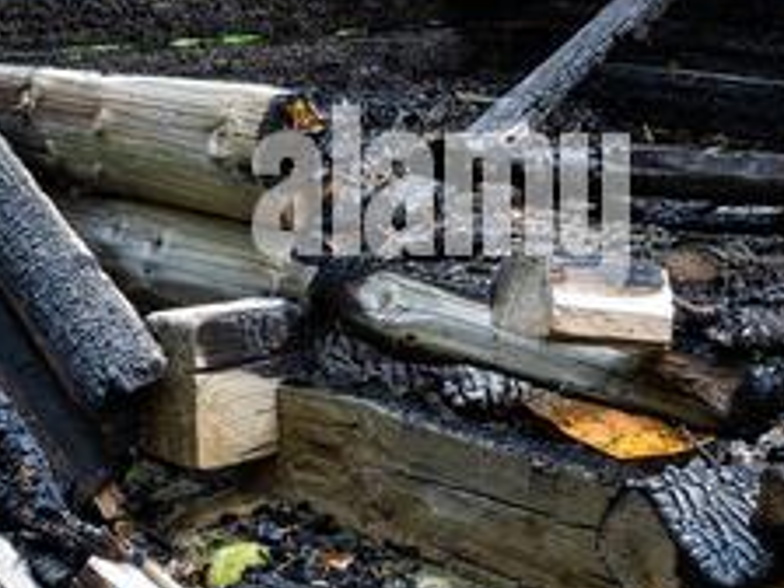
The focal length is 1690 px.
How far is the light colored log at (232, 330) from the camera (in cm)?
333.4
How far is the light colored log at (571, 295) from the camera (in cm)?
279.3
